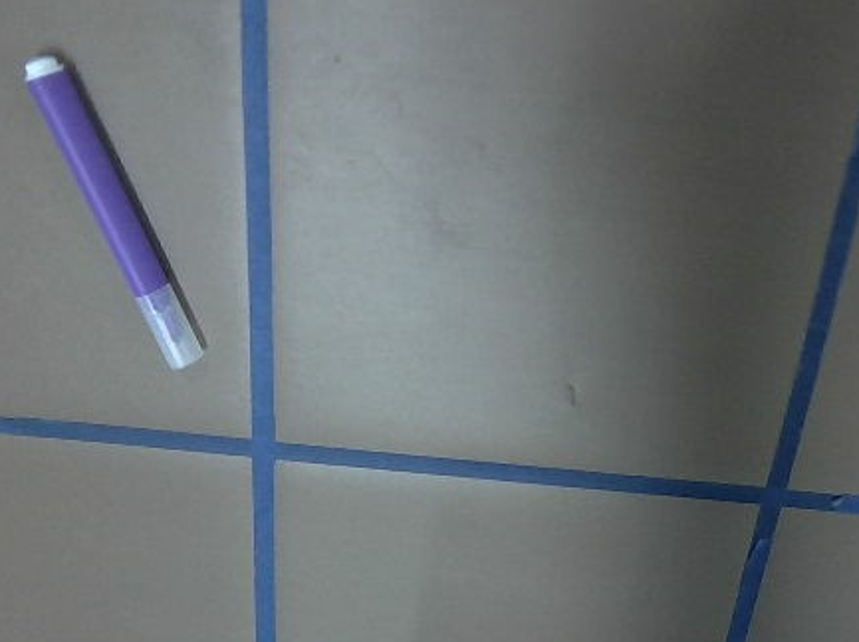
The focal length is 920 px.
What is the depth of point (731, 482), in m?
0.44
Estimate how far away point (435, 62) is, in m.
0.35
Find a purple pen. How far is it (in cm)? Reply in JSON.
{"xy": [52, 86], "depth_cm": 34.8}
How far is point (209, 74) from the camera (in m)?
0.36
